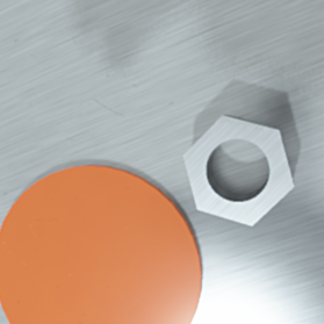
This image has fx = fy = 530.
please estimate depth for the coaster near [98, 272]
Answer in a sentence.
Relative to the camera, the coaster near [98, 272] sits at a depth of 24.0 cm.
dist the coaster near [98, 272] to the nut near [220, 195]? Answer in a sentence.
The direct distance between the coaster near [98, 272] and the nut near [220, 195] works out to 7.0 cm.
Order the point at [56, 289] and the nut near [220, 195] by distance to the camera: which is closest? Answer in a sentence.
Comparing the point at [56, 289] and the nut near [220, 195], the smaller distance from the camera belongs to the nut near [220, 195].
